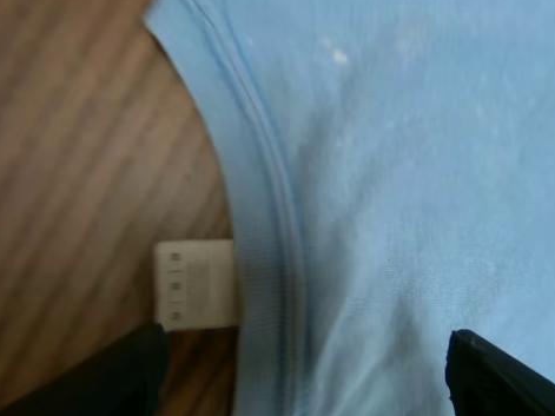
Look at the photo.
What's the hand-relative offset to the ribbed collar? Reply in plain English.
The displacement from the fingertips to the ribbed collar in the end-effector frame is 1.3 cm left, 1.6 cm up and 4.4 cm forward.

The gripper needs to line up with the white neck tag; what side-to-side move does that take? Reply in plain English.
To line the gripper up with the white neck tag, it needs to move 3.5 cm left.

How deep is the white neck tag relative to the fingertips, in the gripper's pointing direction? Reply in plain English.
The forward offset of the white neck tag from the gripper's fingertips along the tool axis is 2.7 cm.

